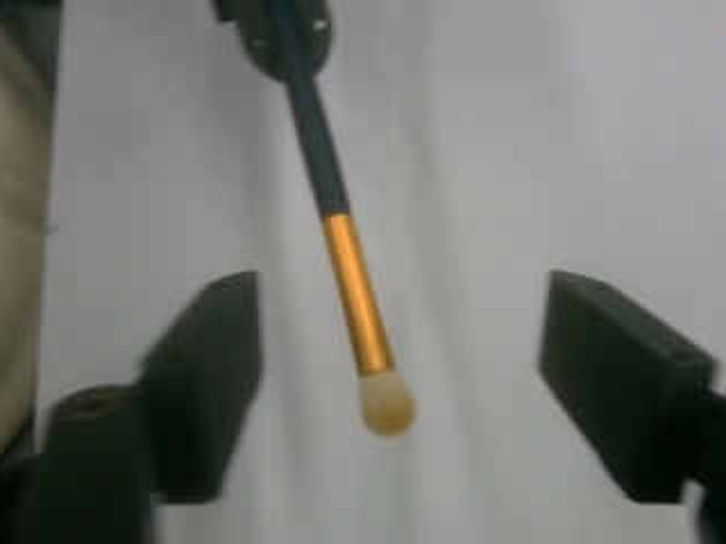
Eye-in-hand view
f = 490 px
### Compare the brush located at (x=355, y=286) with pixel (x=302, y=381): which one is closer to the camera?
the brush located at (x=355, y=286)

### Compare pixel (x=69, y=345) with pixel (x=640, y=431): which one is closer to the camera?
pixel (x=640, y=431)

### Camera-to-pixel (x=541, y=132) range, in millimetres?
approximately 188 mm

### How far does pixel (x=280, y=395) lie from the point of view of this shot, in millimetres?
approximately 172 mm

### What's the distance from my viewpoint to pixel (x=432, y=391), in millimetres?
approximately 174 mm

